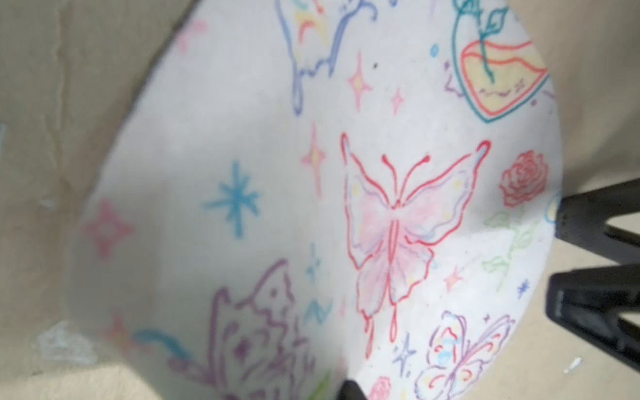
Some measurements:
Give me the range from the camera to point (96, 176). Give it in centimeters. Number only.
7.8
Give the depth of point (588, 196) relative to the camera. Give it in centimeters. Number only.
12.5
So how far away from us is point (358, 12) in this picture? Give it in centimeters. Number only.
8.6
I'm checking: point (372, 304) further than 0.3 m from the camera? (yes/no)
no
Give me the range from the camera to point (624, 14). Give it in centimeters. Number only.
11.3
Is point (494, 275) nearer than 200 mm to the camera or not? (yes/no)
yes
